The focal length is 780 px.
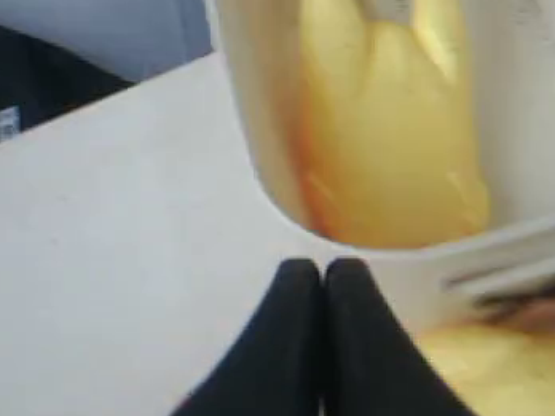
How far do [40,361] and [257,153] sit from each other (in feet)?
0.655

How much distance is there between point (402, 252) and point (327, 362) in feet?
0.440

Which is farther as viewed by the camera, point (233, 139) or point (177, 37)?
point (177, 37)

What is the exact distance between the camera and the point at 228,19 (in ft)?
0.984

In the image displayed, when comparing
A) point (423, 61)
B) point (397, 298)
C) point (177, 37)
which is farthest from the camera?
point (177, 37)

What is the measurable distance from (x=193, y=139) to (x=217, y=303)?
0.100 metres

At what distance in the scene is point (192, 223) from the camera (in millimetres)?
422

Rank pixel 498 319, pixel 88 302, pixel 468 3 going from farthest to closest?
pixel 468 3 → pixel 88 302 → pixel 498 319

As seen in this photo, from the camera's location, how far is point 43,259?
0.432 meters

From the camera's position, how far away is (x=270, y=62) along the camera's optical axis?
0.327 meters

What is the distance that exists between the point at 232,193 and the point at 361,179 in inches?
4.20

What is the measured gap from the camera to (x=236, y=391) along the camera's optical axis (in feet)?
0.272

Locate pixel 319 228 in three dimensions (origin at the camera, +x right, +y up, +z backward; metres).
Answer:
(0.019, -0.009, -0.349)

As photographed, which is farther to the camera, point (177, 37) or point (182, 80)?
point (177, 37)

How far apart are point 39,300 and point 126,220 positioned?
0.058 meters

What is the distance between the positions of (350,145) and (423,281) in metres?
0.097

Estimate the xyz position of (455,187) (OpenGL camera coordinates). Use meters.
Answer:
(0.077, 0.009, -0.339)

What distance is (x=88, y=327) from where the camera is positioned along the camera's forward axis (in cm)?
40.7

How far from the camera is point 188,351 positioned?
0.390 metres

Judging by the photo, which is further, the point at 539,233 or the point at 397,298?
the point at 397,298

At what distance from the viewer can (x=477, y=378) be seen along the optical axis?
0.927ft

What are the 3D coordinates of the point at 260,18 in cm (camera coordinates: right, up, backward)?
(-0.8, 8.3, -33.9)

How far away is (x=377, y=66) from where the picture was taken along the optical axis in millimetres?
339
